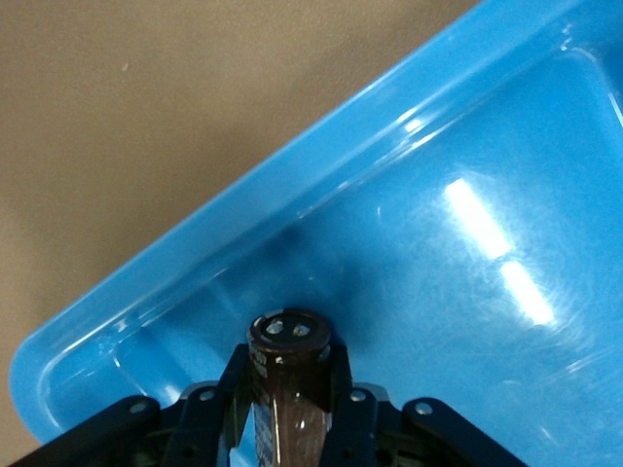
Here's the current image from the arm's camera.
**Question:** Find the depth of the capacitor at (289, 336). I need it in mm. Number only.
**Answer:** 135

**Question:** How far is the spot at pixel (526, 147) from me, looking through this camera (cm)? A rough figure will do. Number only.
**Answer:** 13

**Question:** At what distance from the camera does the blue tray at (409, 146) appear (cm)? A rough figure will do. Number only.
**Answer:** 13

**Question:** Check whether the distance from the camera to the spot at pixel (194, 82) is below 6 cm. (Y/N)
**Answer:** N.

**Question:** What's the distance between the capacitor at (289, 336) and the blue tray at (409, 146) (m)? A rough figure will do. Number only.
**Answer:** 0.08

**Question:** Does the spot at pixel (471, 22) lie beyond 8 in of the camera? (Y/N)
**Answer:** N.

